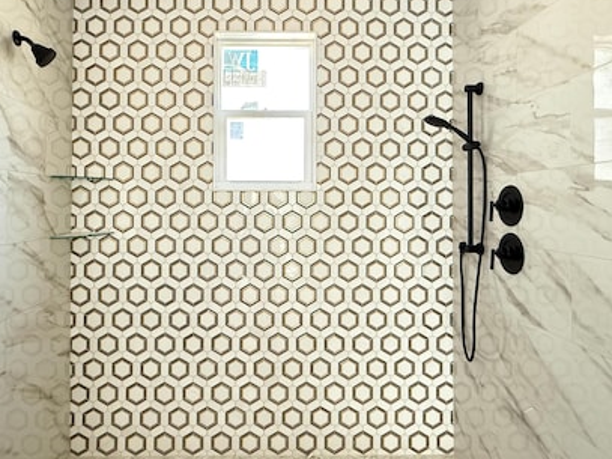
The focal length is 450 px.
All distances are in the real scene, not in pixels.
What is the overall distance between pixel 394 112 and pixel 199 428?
181cm

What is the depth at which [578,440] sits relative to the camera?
146cm

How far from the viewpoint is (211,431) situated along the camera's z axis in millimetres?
2217

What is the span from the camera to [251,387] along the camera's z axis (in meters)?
2.23

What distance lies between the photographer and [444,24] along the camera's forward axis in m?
2.21

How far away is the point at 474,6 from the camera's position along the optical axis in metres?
2.00

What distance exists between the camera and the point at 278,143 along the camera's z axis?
7.29ft

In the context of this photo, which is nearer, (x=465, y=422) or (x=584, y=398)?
(x=584, y=398)

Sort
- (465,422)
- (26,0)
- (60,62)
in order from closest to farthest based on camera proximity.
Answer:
(26,0) < (60,62) < (465,422)

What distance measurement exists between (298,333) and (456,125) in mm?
1253

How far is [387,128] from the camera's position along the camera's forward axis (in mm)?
2211

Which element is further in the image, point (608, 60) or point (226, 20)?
point (226, 20)

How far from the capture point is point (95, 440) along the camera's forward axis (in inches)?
84.9

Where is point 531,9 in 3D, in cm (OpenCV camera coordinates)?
(79, -78, 160)

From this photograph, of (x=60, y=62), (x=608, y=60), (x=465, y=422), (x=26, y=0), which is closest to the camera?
(x=608, y=60)

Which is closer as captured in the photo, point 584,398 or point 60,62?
point 584,398

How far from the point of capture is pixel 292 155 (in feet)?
7.32

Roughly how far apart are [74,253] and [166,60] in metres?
1.03

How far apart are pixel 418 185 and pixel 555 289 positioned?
85 cm

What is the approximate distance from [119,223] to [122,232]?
5cm

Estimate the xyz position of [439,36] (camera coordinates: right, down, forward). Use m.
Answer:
(0.65, -0.95, 2.21)

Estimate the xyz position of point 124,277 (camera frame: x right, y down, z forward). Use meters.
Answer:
(-0.88, 0.23, 2.11)

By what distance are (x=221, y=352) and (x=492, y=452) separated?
1.22 meters
